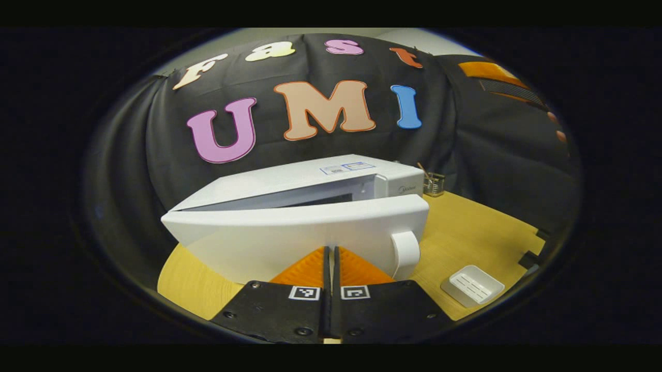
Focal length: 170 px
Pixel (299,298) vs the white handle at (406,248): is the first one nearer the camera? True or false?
true
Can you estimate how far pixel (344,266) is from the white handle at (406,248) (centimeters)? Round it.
about 7 cm
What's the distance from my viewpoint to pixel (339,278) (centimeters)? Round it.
about 8 cm
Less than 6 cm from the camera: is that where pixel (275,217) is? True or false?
false
